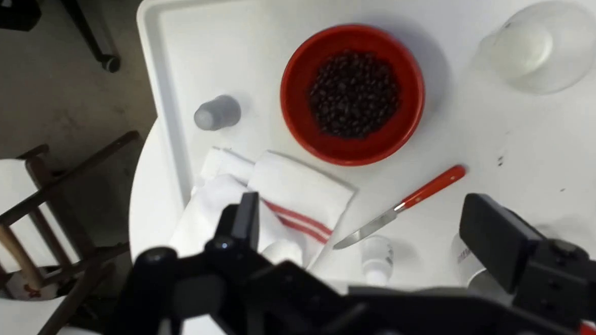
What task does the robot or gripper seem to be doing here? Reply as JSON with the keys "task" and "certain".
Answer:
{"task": "possibly handling or tidying items on a table; no clear action is visible", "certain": false}
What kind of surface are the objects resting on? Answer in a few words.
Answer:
A white table with a white tray
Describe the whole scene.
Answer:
The camera looks down past a dark gripper at a white table holding a red bowl of small dark beans or similar items, a knife with a red handle, a white cloth with red stripes and a few small containers. A clear, rounded glass or plastic item sits near the top right. Wooden furniture and a dark floor can be seen on the left.
How much distance separates the camera from the spot @ (x=217, y=112)? Answer in a sentence.
Answer:
Seen from the camera, the spot @ (x=217, y=112) lies at a depth of 18.8 inches.
Is the knife @ (x=401, y=207) less than 8 inches away from where the picture was taken? Yes or no?
Answer:
no
